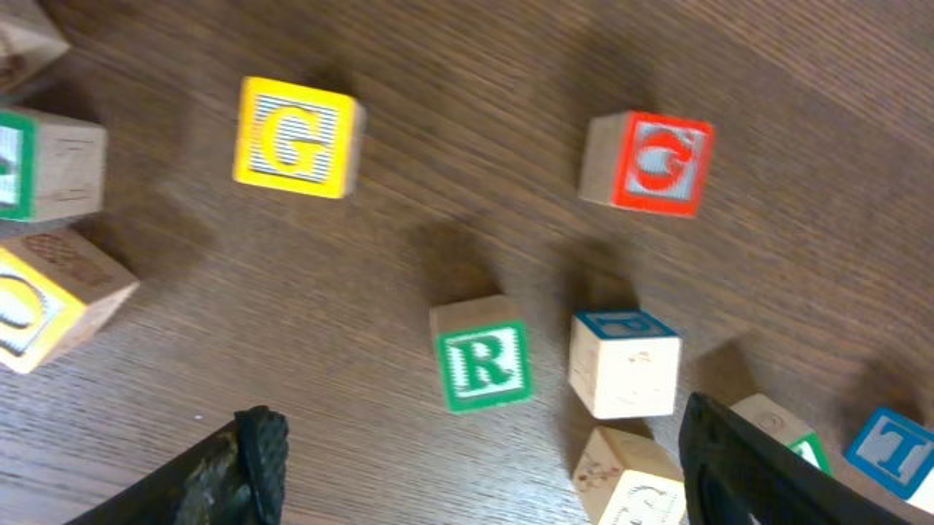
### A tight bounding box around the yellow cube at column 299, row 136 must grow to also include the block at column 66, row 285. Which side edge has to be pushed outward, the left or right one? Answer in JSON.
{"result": "left"}

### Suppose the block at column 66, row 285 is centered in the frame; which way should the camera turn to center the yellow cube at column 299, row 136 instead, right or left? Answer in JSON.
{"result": "right"}

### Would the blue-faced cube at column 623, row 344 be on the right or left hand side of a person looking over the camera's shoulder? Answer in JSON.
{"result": "right"}

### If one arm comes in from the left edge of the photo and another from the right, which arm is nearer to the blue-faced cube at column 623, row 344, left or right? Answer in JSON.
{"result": "right"}

